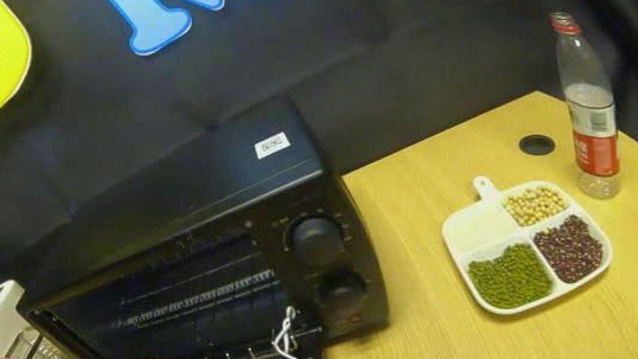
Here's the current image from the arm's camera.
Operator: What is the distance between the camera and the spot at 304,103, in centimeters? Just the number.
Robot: 57.1
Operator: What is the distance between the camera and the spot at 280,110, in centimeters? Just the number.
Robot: 39.6
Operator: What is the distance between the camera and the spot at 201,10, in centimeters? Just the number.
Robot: 50.2
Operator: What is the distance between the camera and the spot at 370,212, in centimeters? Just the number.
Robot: 49.2
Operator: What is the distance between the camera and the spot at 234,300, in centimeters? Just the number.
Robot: 36.6
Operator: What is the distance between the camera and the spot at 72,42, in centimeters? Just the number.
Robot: 47.4
